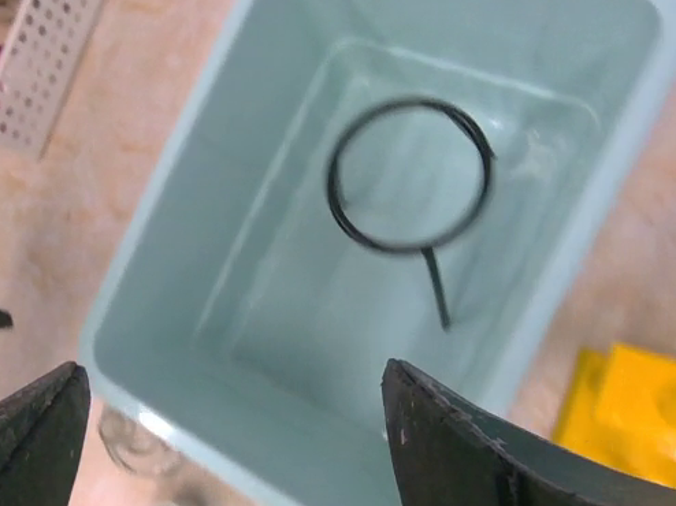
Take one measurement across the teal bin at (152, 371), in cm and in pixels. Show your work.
True size ~ 21.7 cm
Opposite edges: (185, 109), (563, 295)
Apparent size = sqrt((563 - 185)**2 + (295 - 109)**2) = 421 px
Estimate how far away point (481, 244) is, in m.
0.393
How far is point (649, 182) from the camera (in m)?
0.366
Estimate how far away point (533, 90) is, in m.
0.347
